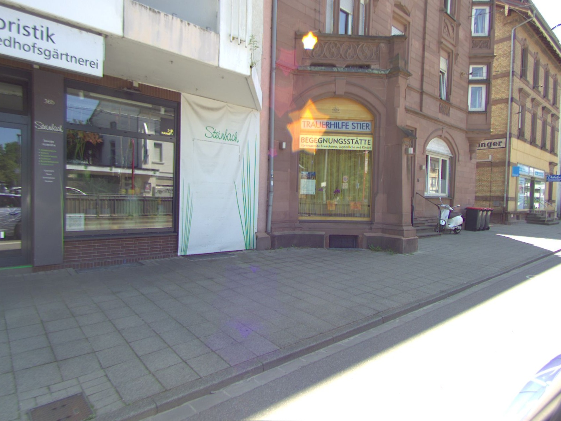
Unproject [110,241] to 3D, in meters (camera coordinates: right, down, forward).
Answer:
(-3.09, 0.54, 6.20)

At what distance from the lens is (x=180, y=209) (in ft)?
23.2

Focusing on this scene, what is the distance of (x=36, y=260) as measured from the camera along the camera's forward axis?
17.3 ft

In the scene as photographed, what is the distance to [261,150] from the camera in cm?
846

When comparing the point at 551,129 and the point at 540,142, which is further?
the point at 551,129

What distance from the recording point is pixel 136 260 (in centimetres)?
648

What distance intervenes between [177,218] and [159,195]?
766 mm

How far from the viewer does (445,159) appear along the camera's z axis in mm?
16662

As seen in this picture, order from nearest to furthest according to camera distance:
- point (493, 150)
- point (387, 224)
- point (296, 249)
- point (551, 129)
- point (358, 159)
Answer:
point (296, 249) → point (387, 224) → point (358, 159) → point (493, 150) → point (551, 129)

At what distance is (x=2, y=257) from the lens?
5.67 metres

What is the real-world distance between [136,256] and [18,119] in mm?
2883

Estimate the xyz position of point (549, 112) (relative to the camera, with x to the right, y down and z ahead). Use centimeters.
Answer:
(2037, -719, 2754)

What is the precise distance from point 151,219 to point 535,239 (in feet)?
46.2

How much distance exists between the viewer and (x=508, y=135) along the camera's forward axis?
22.2 meters

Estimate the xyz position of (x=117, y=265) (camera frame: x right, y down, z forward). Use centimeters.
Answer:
(-293, 95, 611)

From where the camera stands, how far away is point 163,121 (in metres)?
6.68

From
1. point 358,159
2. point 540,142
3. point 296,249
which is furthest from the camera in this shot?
point 540,142

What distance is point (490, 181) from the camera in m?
22.9

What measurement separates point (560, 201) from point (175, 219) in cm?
3583

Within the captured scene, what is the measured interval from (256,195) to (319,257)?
2.05 metres

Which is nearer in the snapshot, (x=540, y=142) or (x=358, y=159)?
(x=358, y=159)

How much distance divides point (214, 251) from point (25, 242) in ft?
11.5

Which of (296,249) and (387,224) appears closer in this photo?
(296,249)
